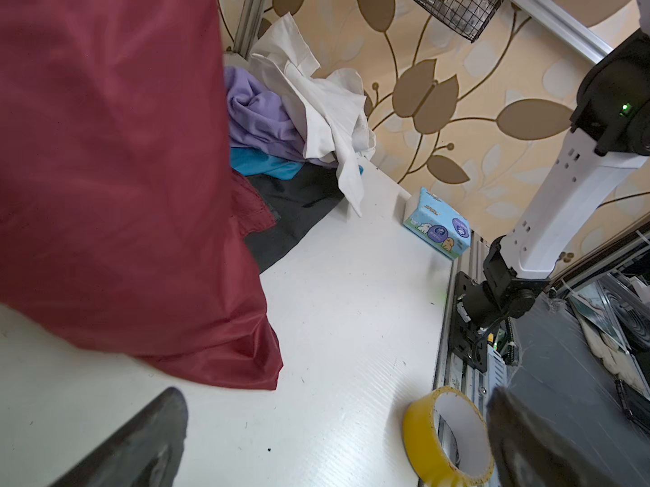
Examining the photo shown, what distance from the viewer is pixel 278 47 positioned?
0.588 m

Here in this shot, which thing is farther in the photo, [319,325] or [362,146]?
[362,146]

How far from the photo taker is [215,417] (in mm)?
286

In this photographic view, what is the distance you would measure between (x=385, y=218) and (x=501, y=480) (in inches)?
21.75

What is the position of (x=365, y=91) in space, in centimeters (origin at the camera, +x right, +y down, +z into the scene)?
(10.5, -36.1, 74.6)

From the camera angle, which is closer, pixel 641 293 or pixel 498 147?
pixel 498 147

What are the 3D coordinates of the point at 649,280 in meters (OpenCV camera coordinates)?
(1.186, 0.125, 1.045)

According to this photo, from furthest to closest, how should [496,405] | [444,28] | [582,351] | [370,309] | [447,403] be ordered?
1. [582,351]
2. [444,28]
3. [370,309]
4. [447,403]
5. [496,405]

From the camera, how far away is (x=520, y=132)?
65.1 cm

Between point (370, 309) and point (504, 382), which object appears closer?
point (370, 309)

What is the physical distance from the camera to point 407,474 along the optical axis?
1.092ft

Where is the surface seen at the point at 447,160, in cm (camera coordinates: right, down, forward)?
(31.1, -19.7, 74.3)

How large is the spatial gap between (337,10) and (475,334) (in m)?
0.720

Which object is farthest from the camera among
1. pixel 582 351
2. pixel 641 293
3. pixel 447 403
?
pixel 641 293

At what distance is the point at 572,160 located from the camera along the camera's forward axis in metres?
0.327

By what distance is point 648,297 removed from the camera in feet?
3.415

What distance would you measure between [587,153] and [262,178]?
426 millimetres

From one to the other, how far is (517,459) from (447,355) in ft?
1.398

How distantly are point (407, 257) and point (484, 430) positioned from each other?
0.287m

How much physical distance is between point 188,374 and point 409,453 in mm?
252

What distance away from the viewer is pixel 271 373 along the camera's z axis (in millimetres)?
317

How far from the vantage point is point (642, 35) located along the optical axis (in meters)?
0.258

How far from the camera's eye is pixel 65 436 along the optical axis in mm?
237
